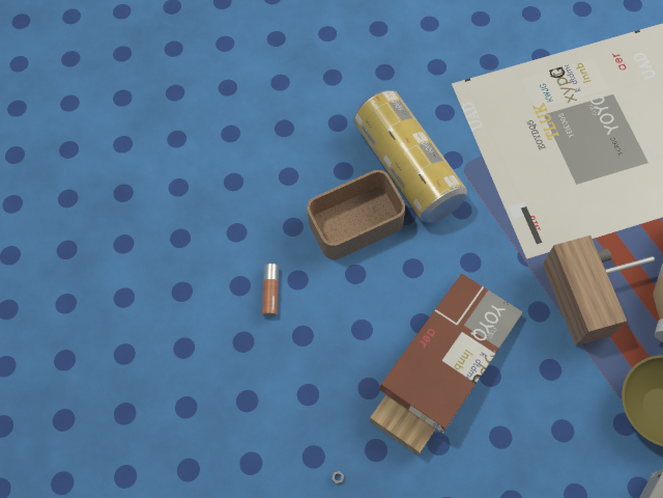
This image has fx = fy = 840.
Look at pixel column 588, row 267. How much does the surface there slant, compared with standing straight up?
90°
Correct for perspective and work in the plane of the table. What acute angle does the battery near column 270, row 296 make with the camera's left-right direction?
89°
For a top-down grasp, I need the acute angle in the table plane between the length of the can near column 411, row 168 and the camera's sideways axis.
60°
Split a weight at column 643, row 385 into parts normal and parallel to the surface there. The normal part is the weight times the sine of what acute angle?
55°
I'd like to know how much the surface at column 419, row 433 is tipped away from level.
0°
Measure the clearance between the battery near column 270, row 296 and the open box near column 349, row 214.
46 millimetres
